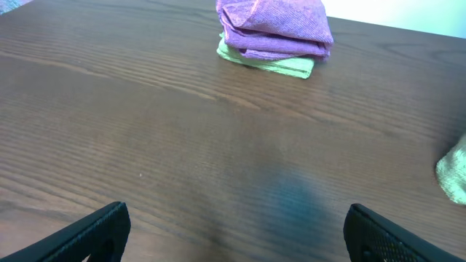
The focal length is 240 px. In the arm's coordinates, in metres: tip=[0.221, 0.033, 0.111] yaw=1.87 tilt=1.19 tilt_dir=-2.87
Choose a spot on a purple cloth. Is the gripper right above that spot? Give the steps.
Purple cloth: pixel (275, 29)
Where the gripper would land: below the picture
Gap right in the picture ≈ 0.054 m
Gap up in the picture ≈ 0.264 m
Picture right, in the arm's axes = (cos(yaw), sin(yaw)) = (cos(1.87), sin(1.87)) = (-0.295, 0.956)
Picture up, in the arm's axes = (-sin(yaw), cos(yaw)) = (-0.956, -0.295)
Move = gap right * picture right + gap up * picture up = 0.054 * (-0.295, 0.956) + 0.264 * (-0.956, -0.295) = (-0.268, -0.026) m
Goal = tip + move = (0.221, 0.033) + (-0.268, -0.026) = (-0.047, 0.007) m
Distance to move = sqrt((-0.268)^2 + (-0.026)^2) = 0.269 m
Lined up (within 0.02 m)? 0.269 >= 0.02, so no
